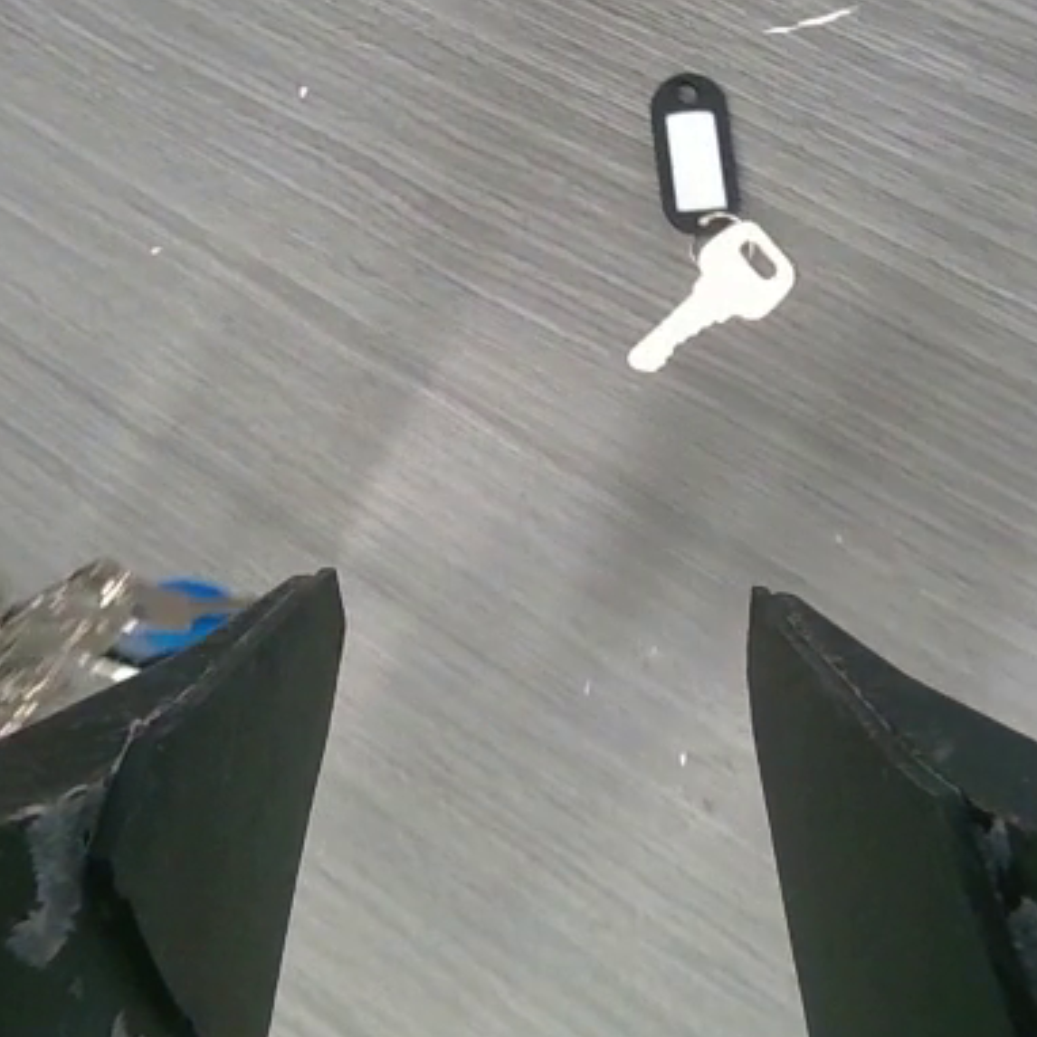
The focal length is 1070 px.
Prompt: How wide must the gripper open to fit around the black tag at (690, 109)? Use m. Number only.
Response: 0.02

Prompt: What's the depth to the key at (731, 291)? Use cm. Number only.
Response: 30

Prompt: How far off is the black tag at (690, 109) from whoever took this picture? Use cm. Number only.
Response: 30

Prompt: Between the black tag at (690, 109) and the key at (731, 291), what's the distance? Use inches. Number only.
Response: 2

